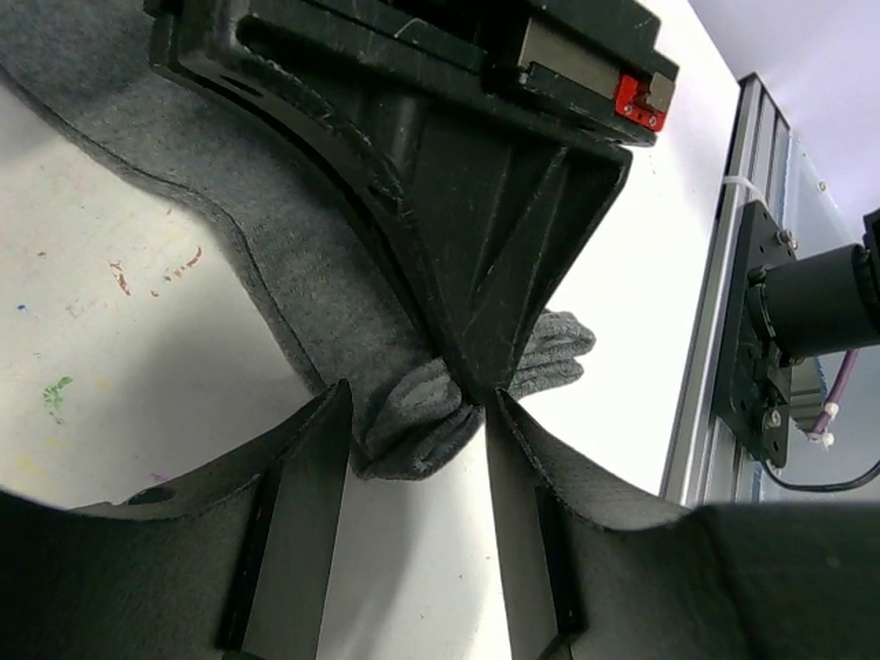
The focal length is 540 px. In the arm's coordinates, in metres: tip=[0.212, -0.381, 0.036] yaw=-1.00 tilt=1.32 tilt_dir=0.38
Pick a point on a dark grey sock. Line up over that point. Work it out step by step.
Dark grey sock: at (72, 54)
Where the gripper would land: (400, 402)
Error right in the image: about -0.098 m
Error up in the image: about 0.075 m
Image right, in the arm's axes = (cos(yaw), sin(yaw)) = (cos(-1.00), sin(-1.00)) = (0.540, -0.841)
Image up, in the arm's axes = (-sin(yaw), cos(yaw)) = (0.841, 0.540)
Move = error right * image right + error up * image up = -0.098 * (0.540, -0.841) + 0.075 * (0.841, 0.540) = (0.010, 0.123) m
Goal = tip + move = (0.212, -0.381) + (0.010, 0.123) = (0.222, -0.258) m
Length of the move = sqrt(0.010^2 + 0.123^2) = 0.123 m
Already lined up (within 0.02 m)? 0.123 >= 0.02, so no
